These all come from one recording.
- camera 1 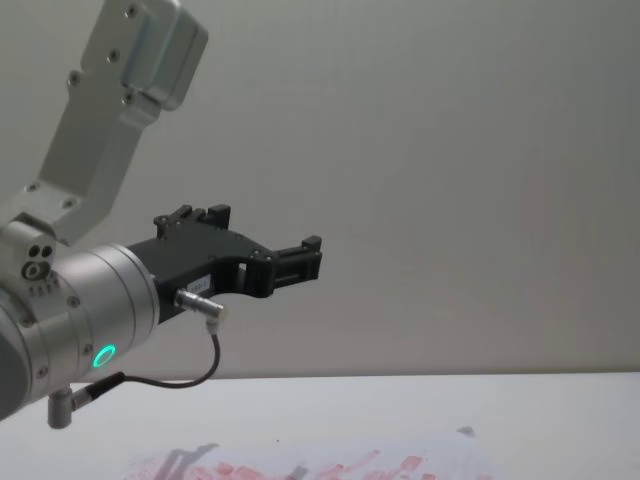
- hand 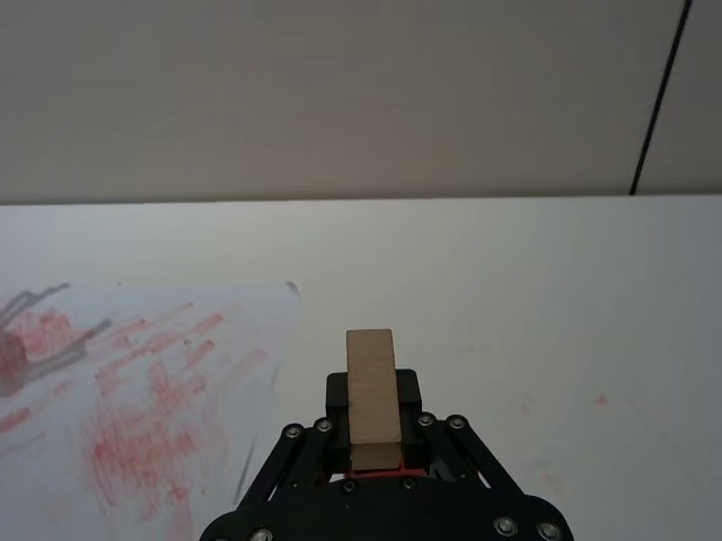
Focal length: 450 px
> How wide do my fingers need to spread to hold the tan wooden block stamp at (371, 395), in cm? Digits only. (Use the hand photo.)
1.6
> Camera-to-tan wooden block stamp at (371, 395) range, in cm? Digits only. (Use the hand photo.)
15.0
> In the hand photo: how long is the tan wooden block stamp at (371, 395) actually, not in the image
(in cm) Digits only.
4.7
